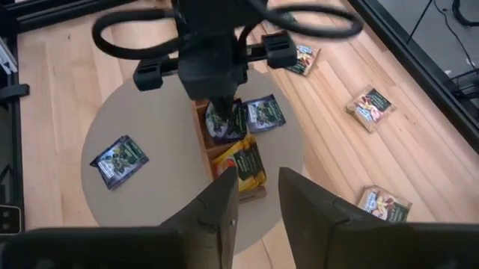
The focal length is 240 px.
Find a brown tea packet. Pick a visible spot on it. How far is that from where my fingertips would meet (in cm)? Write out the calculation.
Where the fingertips would meet: pixel (261, 177), depth ~ 10.9 cm
Brown tea packet: pixel (370, 107), depth ~ 43.4 cm
Ahead = object depth - fingertip depth = 43.4 - 10.9 = 32.5 cm
Right of the fingertips ~ 22.8 cm
Down from the fingertips ~ -6.9 cm
Distance = sqrt(ahead**2 + right**2 + down**2) = sqrt(32.5**2 + 22.8**2 + (-6.9)**2) = 40.3 cm
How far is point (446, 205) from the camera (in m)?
0.370
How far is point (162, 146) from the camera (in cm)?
41.9
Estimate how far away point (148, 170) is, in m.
0.402
